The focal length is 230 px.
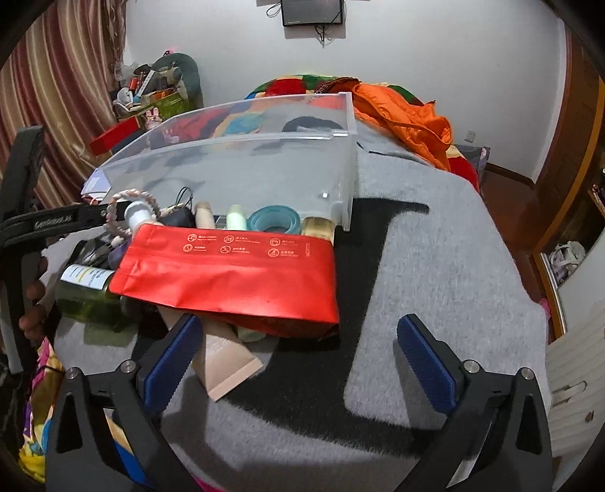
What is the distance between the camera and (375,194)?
0.653 ft

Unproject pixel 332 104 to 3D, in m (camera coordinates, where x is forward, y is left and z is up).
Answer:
(0.243, -0.042, 0.179)

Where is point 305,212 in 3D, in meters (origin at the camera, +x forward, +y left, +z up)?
(0.178, -0.006, 0.030)

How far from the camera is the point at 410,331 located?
0.09m

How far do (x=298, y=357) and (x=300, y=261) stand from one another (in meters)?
0.05

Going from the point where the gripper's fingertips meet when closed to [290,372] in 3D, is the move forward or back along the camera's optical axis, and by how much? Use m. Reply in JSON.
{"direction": "back", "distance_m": 0.020}

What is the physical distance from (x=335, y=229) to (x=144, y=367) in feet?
0.51

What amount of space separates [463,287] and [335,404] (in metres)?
0.12

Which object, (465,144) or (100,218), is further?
(465,144)

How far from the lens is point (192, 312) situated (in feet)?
0.34

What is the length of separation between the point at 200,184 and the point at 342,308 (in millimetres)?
145

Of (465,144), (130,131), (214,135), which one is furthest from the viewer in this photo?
(465,144)

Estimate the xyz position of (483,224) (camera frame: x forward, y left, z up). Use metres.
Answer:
(0.180, -0.187, 0.027)

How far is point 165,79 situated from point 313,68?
1.17 meters

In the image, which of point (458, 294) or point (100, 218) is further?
point (100, 218)

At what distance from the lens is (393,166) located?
0.23 meters

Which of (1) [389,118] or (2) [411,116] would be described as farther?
(2) [411,116]

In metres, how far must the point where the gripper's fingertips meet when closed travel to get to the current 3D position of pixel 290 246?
0.04

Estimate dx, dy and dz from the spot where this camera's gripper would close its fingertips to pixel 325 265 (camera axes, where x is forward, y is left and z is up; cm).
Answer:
(-0.4, -1.4, 2.9)

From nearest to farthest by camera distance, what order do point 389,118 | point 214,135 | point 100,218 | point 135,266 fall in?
point 135,266 → point 100,218 → point 214,135 → point 389,118

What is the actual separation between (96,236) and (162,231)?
0.596ft

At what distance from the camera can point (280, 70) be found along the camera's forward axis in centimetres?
135.4

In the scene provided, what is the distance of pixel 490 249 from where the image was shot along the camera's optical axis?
15.6 centimetres

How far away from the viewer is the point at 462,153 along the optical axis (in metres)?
1.24

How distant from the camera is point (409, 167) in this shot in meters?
0.23

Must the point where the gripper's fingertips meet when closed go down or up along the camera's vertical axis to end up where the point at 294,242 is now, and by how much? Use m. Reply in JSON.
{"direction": "up", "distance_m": 0.041}

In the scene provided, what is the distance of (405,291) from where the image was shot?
139 millimetres
